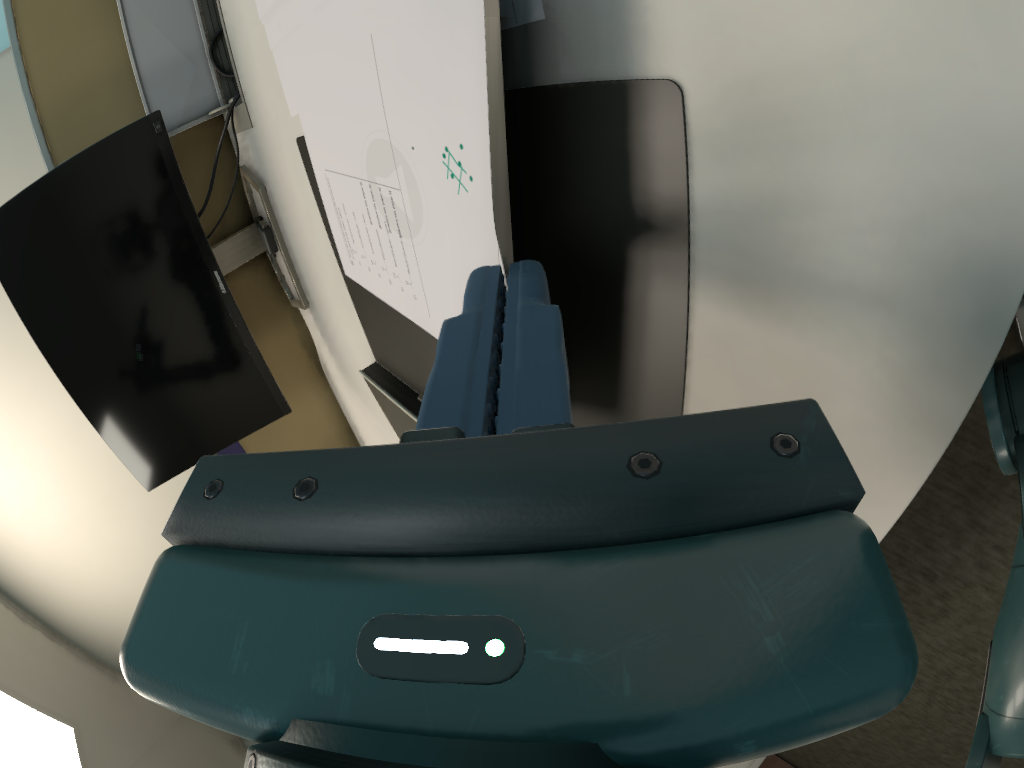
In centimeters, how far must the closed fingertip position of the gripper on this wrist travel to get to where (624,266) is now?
4.1

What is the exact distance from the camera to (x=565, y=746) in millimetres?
34

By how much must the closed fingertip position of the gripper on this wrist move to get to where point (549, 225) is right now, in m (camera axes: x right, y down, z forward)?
(0.015, -0.030, 0.022)

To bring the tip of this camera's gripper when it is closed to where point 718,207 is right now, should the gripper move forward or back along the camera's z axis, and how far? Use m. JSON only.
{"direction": "back", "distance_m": 0.034}

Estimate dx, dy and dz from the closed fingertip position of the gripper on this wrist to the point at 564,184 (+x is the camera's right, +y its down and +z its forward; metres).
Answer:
(0.019, -0.040, 0.005)

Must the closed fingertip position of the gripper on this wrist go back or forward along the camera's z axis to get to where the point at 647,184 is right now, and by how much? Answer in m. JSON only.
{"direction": "back", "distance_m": 0.021}

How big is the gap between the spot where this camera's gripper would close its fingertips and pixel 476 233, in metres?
0.067

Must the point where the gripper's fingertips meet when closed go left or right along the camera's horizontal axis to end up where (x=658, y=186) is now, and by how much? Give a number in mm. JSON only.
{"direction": "right", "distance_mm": 44}

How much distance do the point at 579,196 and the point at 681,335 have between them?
0.059 m

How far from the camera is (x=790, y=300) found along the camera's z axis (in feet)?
0.372

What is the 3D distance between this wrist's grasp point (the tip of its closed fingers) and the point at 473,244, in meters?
0.072

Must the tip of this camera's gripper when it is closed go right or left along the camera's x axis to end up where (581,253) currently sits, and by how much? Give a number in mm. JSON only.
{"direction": "right", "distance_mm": 26}

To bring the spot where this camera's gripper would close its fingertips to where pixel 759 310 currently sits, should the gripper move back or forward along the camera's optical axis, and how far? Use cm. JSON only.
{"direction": "back", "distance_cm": 2.6}

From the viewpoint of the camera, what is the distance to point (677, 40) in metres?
0.094

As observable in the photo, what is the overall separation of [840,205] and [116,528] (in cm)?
236.8

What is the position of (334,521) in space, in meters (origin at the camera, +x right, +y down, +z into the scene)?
(-0.025, 0.019, 0.061)

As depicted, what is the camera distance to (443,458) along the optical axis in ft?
0.220

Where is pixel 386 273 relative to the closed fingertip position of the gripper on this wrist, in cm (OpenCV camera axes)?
(-9.0, -4.9, 17.4)

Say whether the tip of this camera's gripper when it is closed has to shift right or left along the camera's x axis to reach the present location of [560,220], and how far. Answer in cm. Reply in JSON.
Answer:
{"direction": "right", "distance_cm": 1.9}

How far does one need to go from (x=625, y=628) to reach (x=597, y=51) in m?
0.143
